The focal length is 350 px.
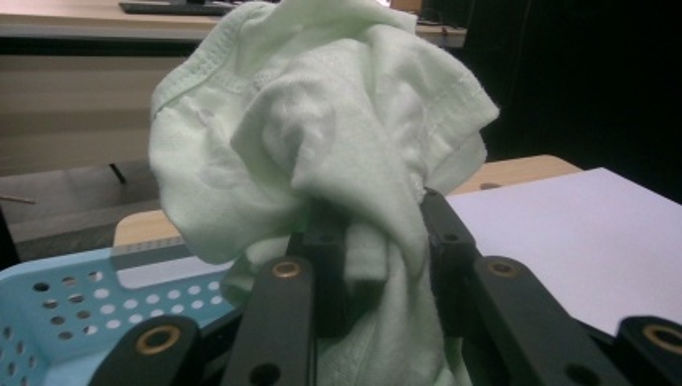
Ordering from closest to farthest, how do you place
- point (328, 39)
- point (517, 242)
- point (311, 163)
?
point (311, 163), point (328, 39), point (517, 242)

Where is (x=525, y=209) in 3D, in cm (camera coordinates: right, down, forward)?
(26.3, 2.4, 49.7)

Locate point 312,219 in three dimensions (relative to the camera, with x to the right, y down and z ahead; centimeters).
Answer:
(-0.7, 0.6, 8.4)

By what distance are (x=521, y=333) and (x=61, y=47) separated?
1.07m

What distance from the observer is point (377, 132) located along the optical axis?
3.29 inches

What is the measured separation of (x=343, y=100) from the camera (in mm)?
85

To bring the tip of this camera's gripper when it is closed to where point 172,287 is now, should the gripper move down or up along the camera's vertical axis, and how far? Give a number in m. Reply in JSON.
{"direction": "down", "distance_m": 0.064}

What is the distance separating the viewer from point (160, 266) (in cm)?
27.3

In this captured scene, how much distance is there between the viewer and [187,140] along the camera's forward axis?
107 millimetres

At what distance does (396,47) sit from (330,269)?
64mm

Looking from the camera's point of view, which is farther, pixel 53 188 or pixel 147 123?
pixel 53 188

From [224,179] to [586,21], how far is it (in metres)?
1.41

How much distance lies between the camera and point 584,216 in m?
0.50

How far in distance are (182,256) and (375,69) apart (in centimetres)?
21.7

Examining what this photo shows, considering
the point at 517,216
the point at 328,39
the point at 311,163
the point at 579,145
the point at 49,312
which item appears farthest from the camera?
the point at 579,145

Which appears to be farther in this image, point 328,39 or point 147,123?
point 147,123

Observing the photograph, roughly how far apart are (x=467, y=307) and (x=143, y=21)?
1314 mm

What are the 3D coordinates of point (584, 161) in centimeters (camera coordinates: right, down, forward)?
(81.9, -10.7, 116.7)

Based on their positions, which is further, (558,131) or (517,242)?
(558,131)

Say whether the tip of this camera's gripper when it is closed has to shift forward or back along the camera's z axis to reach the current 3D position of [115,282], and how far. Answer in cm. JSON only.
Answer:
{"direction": "forward", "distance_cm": 13.0}

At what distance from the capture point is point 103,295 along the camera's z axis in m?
0.24

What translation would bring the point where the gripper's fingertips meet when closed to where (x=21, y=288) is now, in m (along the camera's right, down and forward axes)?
(-0.212, 0.053, 0.106)

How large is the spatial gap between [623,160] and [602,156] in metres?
0.06

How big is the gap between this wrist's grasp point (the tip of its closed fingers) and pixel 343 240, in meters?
0.04

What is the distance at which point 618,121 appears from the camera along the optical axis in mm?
1051

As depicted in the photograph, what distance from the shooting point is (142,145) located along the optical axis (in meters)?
1.28

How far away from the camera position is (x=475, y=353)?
0.237ft
